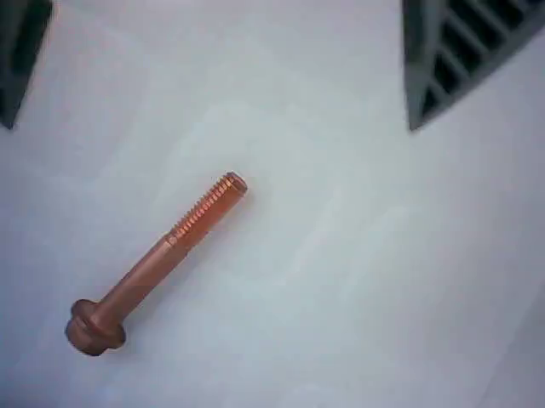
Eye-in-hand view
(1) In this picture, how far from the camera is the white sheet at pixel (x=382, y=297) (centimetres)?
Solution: Approximately 26.4 cm.
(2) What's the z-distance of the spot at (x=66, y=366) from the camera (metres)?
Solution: The spot at (x=66, y=366) sits about 0.245 m away.
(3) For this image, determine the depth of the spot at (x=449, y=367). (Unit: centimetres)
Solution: The depth is 26.5 cm.
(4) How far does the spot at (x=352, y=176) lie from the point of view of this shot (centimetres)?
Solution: I'd estimate 26.8 cm.
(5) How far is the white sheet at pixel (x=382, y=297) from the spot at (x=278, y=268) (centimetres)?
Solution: Straight line: 7.4 cm.
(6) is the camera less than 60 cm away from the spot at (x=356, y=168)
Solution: Yep
